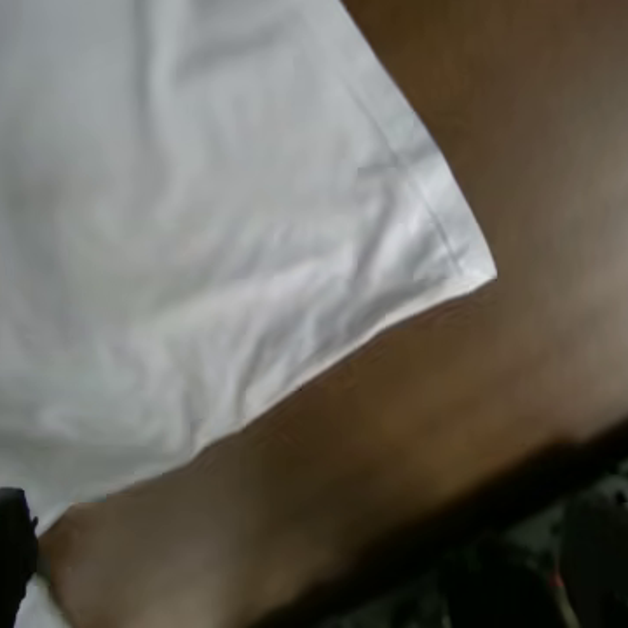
**Question:** I want a half-size crop that excludes the part of the white cloth at (105, 206). Which half do I discard, right or left?
**Answer:** Left

**Question:** Is the part of the white cloth at (105, 206) lost if only the right half of the frame is kept?
**Answer:** Yes

